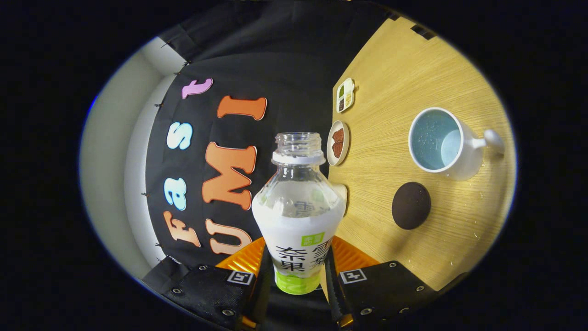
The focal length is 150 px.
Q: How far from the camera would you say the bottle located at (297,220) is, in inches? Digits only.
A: 3.0
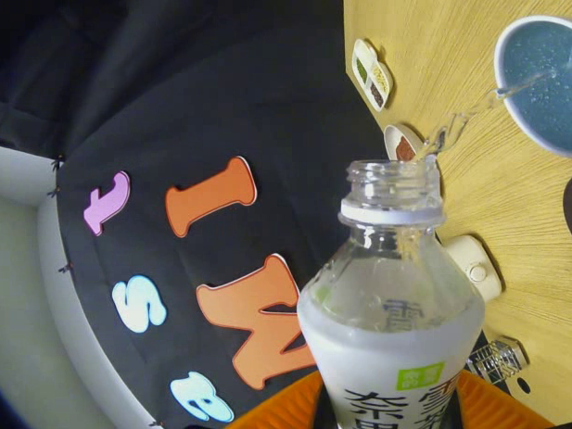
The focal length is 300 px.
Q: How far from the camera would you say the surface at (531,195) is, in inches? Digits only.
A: 10.2
